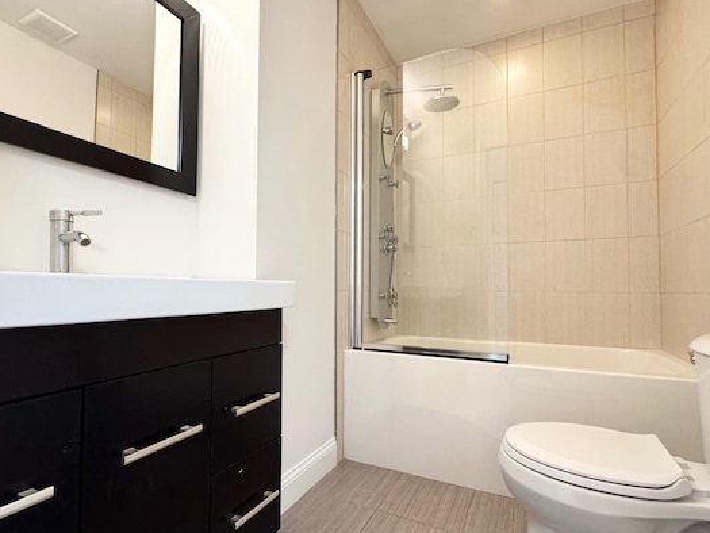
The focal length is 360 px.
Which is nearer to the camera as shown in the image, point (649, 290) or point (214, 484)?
point (214, 484)

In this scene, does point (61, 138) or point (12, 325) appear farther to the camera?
point (61, 138)

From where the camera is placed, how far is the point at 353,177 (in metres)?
1.97

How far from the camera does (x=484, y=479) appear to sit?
152 centimetres

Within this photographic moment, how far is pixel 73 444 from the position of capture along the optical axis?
1.99 ft

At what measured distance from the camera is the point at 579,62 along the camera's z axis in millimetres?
2250

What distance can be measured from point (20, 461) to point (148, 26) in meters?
1.34

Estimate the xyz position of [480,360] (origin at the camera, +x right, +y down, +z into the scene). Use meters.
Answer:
(0.57, 0.43, 1.62)

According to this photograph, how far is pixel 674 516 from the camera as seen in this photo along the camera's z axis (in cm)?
80

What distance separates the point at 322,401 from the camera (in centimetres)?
165

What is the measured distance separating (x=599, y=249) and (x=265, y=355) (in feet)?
6.71

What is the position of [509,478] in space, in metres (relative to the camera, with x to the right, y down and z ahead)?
(0.44, 0.60, 0.99)

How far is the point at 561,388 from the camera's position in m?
1.44

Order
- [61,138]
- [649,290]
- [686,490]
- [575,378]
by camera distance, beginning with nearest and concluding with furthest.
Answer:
[686,490] < [61,138] < [575,378] < [649,290]

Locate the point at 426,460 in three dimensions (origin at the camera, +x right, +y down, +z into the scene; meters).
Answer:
(0.34, 0.91, 1.64)

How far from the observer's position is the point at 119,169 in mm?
1112

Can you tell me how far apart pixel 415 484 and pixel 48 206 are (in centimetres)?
169

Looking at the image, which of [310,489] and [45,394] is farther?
[310,489]

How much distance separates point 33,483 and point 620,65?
9.83 feet

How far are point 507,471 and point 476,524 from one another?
19.1 inches

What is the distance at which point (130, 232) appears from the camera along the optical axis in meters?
1.15

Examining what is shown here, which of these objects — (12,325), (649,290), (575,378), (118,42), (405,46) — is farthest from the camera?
(405,46)

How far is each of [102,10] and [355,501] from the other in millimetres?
1935
